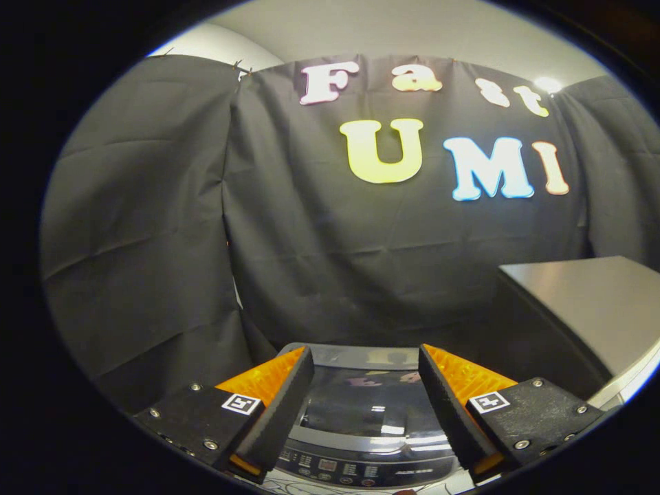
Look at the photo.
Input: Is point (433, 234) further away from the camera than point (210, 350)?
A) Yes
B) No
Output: A)
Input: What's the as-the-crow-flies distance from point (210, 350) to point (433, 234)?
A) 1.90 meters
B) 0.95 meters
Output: B)
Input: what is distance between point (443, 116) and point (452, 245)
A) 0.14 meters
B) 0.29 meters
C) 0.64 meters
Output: C)
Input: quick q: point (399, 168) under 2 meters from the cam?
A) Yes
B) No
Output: A)
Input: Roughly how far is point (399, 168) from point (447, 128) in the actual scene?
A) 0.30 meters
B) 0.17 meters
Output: A)
